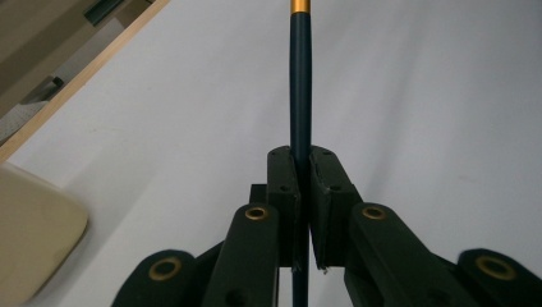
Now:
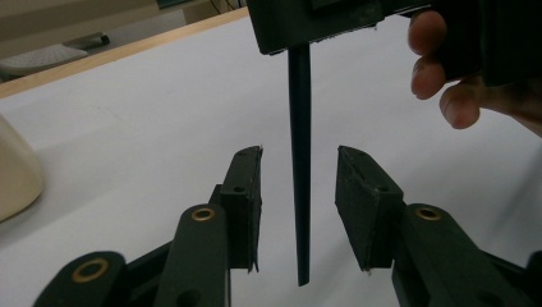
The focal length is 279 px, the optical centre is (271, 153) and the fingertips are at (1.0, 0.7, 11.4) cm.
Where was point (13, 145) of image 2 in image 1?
[46, 183]
